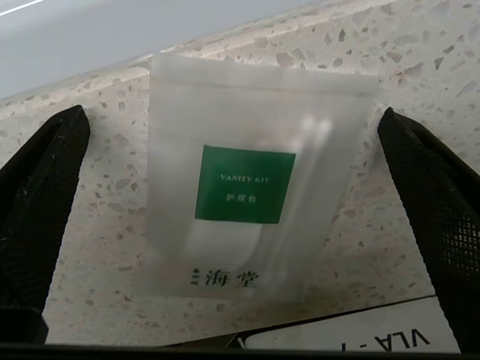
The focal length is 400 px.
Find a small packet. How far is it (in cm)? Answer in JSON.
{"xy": [258, 124], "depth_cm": 12.6}
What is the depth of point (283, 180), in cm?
13.6
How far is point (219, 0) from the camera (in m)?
0.227
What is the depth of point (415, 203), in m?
0.102
